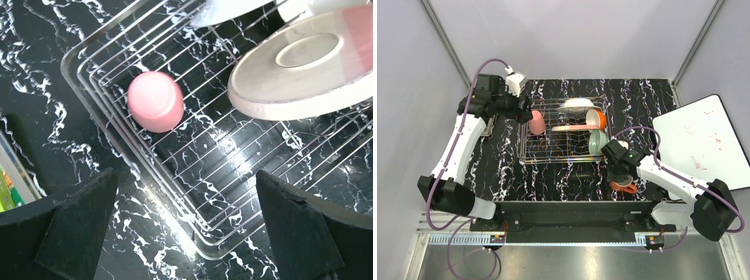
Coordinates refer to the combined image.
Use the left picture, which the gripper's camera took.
[request] Which of the spot at pixel x=214, y=61 and the cup located at x=155, y=101 is at the greater distance from the camera?
[reply] The spot at pixel x=214, y=61.
[request] What's the camera's distance to the spot at pixel x=275, y=239?
[reply] Around 11.6 cm.
[request] how far away is the cup located at x=155, y=101 from the spot at pixel x=275, y=239
[reply] Around 19.0 cm.
[request] Where along the depth axis is the spot at pixel x=317, y=16, counting from the camera?
[reply] Around 32.6 cm.
